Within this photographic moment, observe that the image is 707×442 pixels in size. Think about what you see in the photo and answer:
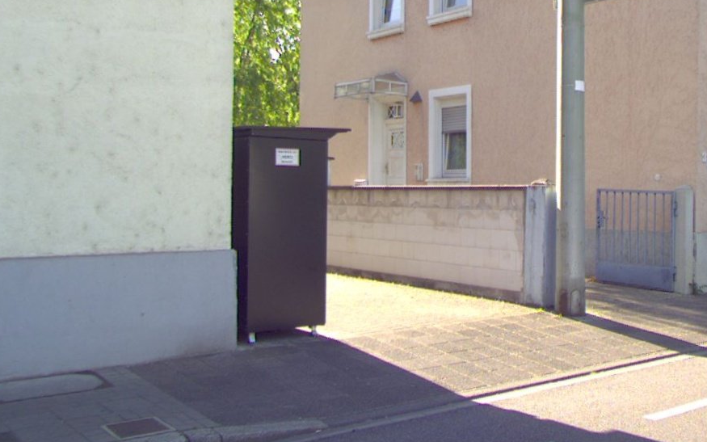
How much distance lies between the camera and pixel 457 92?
16.2 meters

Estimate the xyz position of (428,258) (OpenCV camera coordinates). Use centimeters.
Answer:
(110, 53, 1160)

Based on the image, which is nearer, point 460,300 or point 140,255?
point 140,255

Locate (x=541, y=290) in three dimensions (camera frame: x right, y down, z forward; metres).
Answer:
(2.33, 0.83, 9.75)

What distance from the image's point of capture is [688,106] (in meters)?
11.8

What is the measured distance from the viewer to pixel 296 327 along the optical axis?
27.2 ft

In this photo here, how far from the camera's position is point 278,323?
7.70m

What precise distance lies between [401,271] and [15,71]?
22.6 ft

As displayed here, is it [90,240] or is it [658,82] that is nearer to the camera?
[90,240]

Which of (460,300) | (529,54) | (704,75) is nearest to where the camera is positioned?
(460,300)

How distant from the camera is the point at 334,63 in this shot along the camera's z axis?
65.1ft

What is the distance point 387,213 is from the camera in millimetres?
12407

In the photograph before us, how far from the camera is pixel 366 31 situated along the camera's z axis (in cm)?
1866

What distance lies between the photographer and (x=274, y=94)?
28.5 metres

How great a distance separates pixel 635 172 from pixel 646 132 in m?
0.65

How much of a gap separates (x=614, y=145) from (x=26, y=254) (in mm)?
9549

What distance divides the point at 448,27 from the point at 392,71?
185 centimetres

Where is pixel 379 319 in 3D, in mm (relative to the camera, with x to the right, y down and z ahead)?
(298, 1018, 8689)

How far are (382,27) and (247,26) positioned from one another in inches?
511

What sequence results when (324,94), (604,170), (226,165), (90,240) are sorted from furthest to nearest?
1. (324,94)
2. (604,170)
3. (226,165)
4. (90,240)

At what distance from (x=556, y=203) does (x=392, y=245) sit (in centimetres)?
324

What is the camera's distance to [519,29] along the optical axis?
1462 cm

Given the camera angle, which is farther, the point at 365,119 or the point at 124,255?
the point at 365,119
